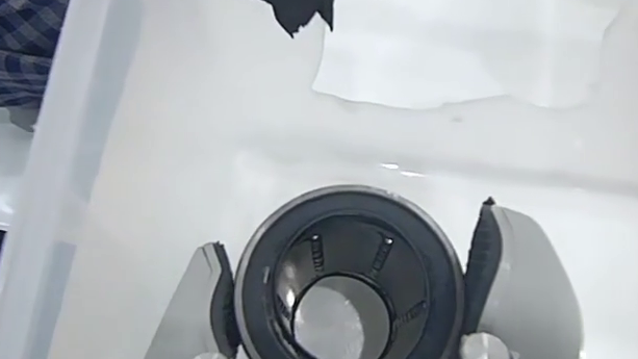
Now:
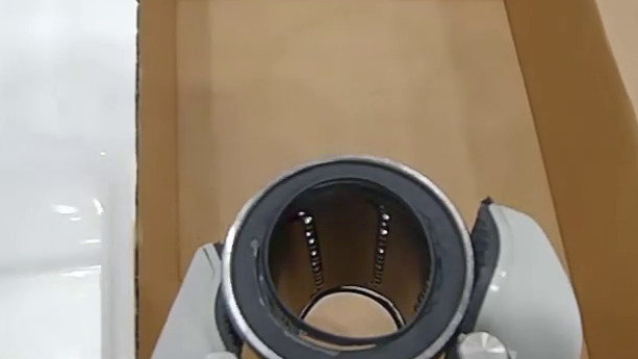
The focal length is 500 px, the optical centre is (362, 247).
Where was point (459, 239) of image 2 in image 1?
moved
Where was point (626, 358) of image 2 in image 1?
out of view
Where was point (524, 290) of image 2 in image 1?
moved
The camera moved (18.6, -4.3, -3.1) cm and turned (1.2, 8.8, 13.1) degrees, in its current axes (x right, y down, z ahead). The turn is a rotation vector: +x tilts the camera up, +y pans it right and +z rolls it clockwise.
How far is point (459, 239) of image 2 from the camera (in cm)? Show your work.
In image 1: it moved, so can't triangulate
Depth ≈ 10.7 cm
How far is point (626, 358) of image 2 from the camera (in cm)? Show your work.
In image 1: out of view, so can't triangulate
Depth ≈ 23.0 cm
